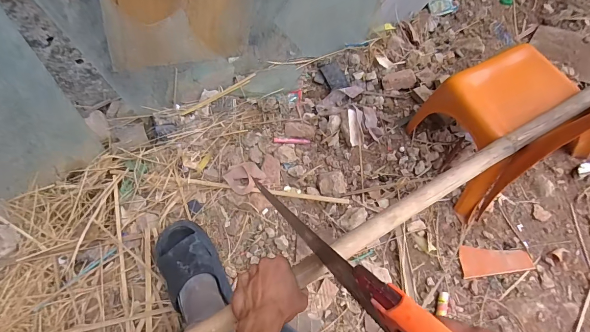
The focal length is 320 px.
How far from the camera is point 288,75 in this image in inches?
36.73

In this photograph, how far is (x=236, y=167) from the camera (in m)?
0.812

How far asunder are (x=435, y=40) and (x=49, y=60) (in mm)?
1084

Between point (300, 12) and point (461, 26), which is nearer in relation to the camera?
point (300, 12)

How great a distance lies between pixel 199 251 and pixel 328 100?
56.1 cm

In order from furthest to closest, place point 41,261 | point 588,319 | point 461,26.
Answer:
point 461,26 > point 41,261 > point 588,319

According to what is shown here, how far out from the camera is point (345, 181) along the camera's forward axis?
0.812 meters

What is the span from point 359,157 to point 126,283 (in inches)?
24.23

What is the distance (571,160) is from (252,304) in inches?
33.88

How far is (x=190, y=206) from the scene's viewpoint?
2.549 ft

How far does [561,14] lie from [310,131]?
0.886 m

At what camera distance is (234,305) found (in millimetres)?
451

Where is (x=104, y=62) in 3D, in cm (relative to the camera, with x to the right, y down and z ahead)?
(-48.3, -26.4, 81.4)

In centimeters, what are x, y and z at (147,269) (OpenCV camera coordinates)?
(-32.7, 23.1, 71.2)

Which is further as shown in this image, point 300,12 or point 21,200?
point 300,12

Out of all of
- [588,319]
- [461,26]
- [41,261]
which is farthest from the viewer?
[461,26]

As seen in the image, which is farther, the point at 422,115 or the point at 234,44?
the point at 234,44

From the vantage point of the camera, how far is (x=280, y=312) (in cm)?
42.9

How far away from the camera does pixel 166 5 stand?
30.65 inches

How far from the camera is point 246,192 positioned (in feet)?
2.585

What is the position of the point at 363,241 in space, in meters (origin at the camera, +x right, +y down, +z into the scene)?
(0.112, 0.123, 0.522)

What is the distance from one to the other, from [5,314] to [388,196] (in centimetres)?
85.2

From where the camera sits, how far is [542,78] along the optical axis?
677mm
